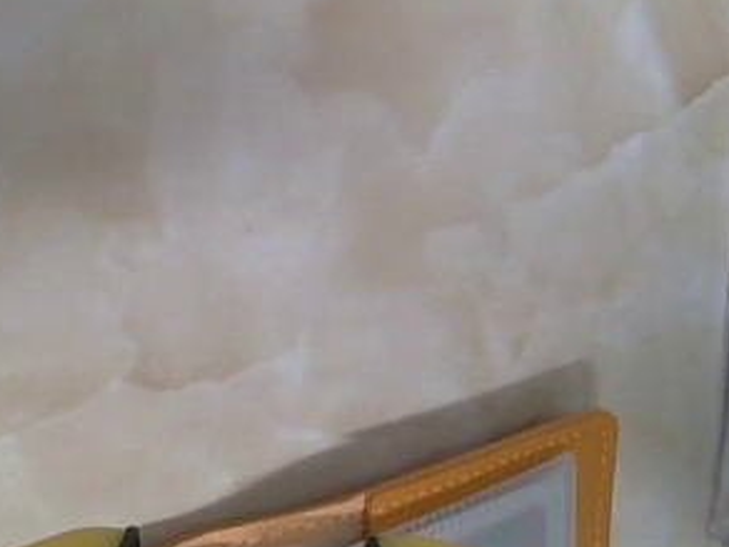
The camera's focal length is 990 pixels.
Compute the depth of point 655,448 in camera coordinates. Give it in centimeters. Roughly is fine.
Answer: 21 centimeters
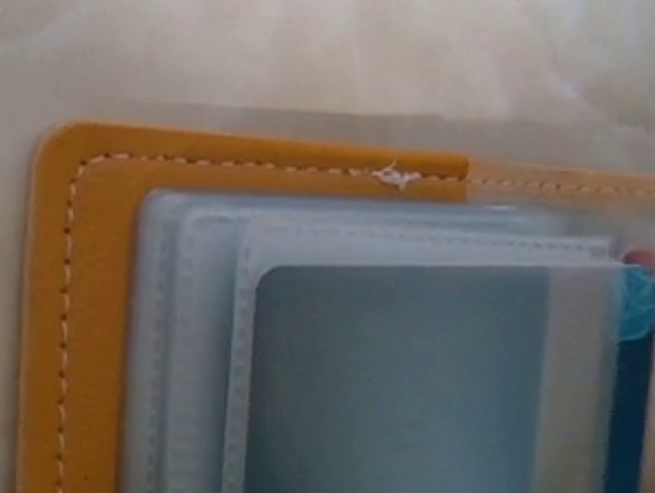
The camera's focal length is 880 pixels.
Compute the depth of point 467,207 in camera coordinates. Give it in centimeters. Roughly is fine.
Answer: 12 centimeters
